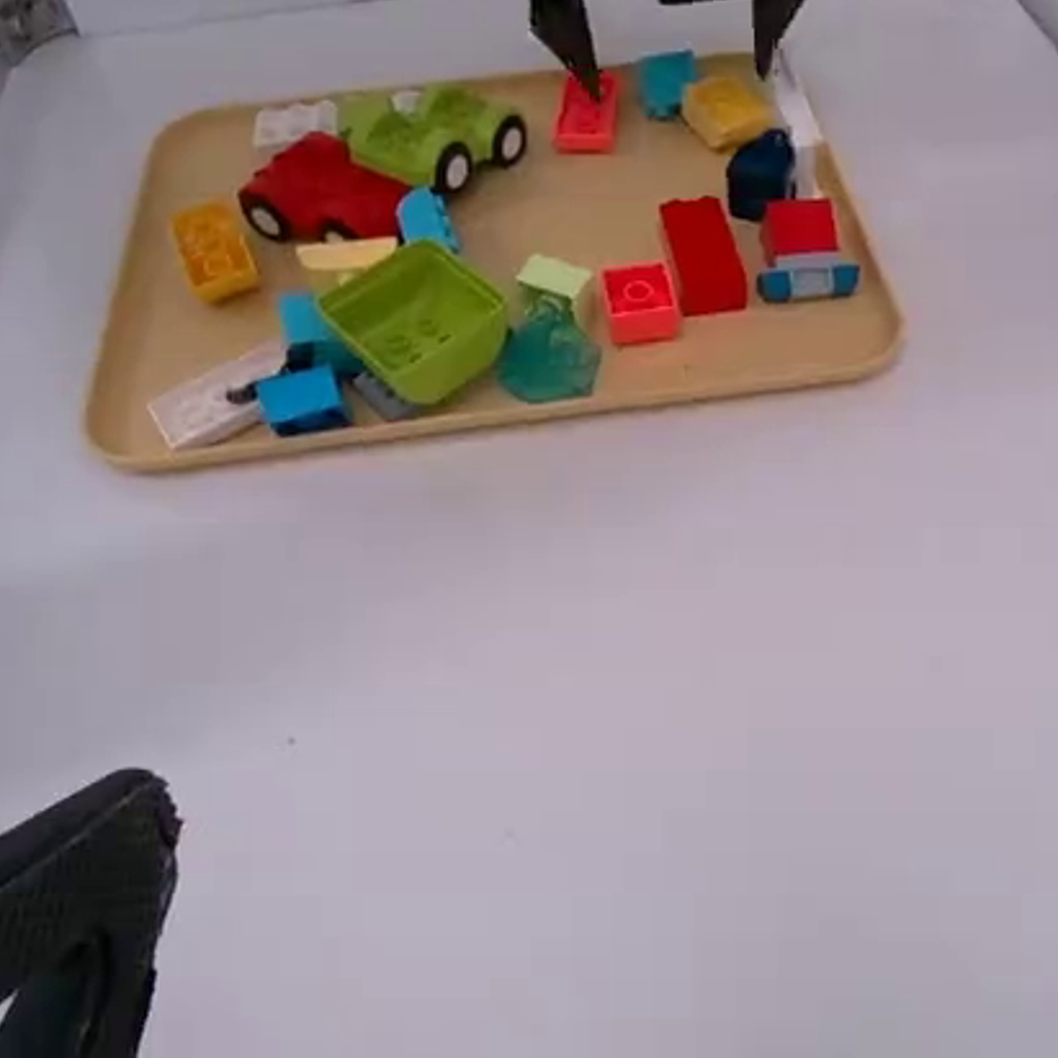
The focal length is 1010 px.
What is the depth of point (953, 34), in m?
0.655
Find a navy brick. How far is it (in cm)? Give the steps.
Location: (760, 181)
Edges: (761, 135), (761, 220)
Span in the image = 220 − 135 = 85 px
Physical span ≈ 4.4 cm
Depth = focal length × physical span / span in the image = 1010 × 4.4 / 85 = 52.3 cm
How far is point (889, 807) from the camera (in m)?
0.351
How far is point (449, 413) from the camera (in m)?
0.457
